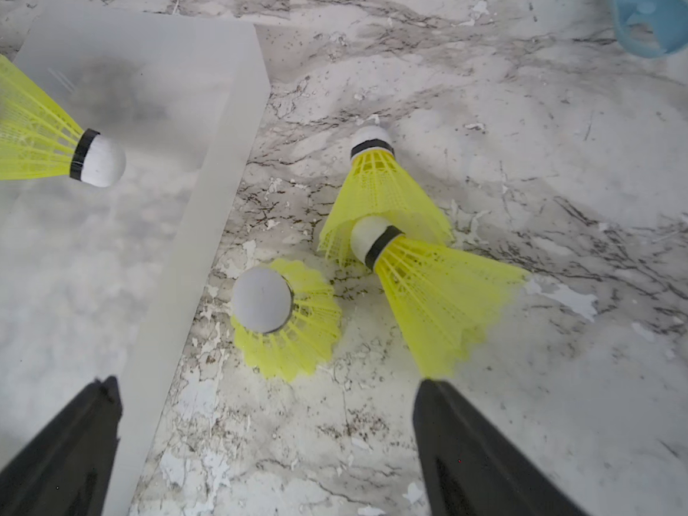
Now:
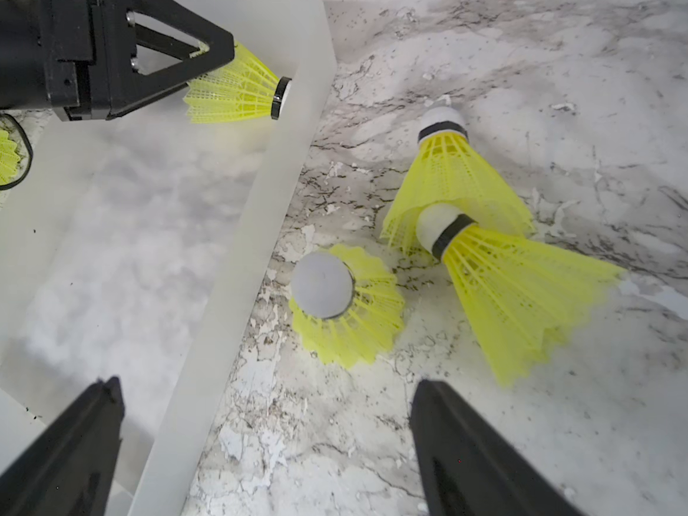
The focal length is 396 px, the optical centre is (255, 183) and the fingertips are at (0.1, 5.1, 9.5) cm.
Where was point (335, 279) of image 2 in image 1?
[274, 292]
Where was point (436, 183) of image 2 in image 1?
[367, 197]
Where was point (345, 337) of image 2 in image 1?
[286, 349]
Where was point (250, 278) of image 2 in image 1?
[188, 296]
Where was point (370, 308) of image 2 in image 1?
[309, 320]
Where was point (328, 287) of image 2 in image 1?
[268, 301]
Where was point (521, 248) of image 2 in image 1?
[442, 255]
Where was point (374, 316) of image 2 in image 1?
[313, 327]
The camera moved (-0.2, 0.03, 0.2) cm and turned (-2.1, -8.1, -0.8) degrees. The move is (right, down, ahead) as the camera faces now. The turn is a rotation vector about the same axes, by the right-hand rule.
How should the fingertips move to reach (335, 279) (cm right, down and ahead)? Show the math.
Match in image 1: (274, 292)
Lens distortion: small
Corrected for the turn = (274, 292) rotated by (2.1, 8.1, 0.8) degrees = (329, 279)
Shift in x = 329 - 335 = -6 px, too small to triangulate
Estimated depth ~ 16.5 cm
Right of the camera ~ 3.3 cm
Down from the camera ~ 3.7 cm
From the fingertips = (right, down, depth) - fingertips = (3.3, 3.7, 16.5) - (0.1, 5.1, 9.5) = (3.2, -1.4, 7.0) cm
Between the fingers? no
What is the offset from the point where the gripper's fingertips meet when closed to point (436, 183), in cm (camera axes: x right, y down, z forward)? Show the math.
Match in image 1: (367, 197)
Lens distortion: small
Corrected for the turn = (367, 197) rotated by (2.1, 8.1, 0.8) degrees = (430, 185)
Shift in x = 430 - 436 = -6 px, too small to triangulate
Estimated depth ~ 18.3 cm
Right of the camera = (x - centre x) * depth / focal length = (436 - 255) * 18.3 / 396 = 8.4 cm
Down from the camera = (y - centre y) * depth / focal length = (183 - 183) * 18.3 / 396 = 0.0 cm
From the fingertips = (right, down, depth) - fingertips = (8.4, 0.0, 18.3) - (0.1, 5.1, 9.5) = (8.3, -5.1, 8.8) cm
Between the fingers? no
